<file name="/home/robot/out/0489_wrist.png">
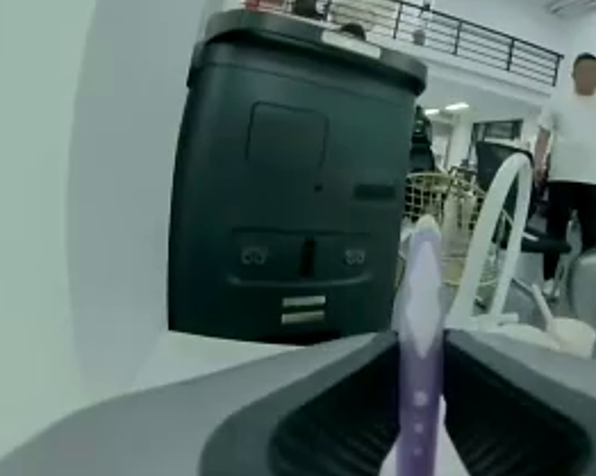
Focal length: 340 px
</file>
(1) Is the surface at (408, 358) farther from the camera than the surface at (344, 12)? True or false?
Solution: false
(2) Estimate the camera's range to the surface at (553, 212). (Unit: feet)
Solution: I'd estimate 5.8 feet.
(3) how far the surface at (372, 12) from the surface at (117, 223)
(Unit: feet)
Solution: About 19.6 feet.
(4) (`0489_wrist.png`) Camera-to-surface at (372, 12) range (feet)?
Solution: Approximately 16.0 feet.
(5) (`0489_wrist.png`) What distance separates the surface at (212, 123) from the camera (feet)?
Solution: 2.2 feet from the camera.
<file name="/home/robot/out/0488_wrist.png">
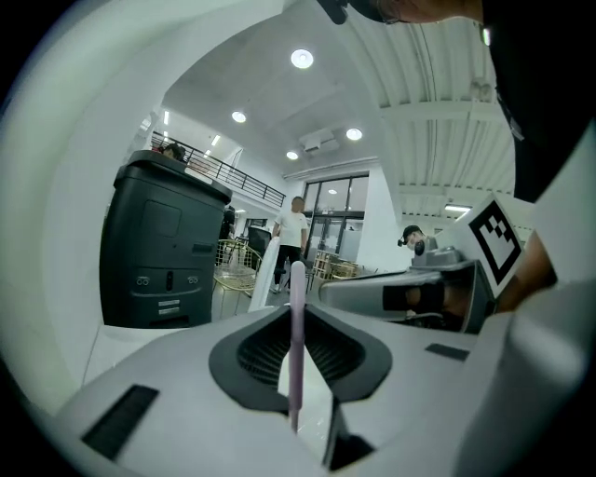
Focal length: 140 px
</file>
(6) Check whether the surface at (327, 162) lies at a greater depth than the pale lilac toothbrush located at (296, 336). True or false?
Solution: true
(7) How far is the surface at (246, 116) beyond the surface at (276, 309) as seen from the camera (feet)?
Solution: That's about 12.2 feet.
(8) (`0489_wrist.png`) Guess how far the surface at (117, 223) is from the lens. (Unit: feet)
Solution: Roughly 1.2 feet from the viewpoint.
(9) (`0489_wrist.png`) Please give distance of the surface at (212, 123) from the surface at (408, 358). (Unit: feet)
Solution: Close to 2.1 feet.
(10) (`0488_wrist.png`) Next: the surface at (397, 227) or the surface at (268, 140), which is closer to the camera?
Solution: Looks like the surface at (397, 227).
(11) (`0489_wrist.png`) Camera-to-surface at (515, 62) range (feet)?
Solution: Roughly 16.0 feet from the viewpoint.
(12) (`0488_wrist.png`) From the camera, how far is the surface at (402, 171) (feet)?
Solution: 6.8 feet or so.
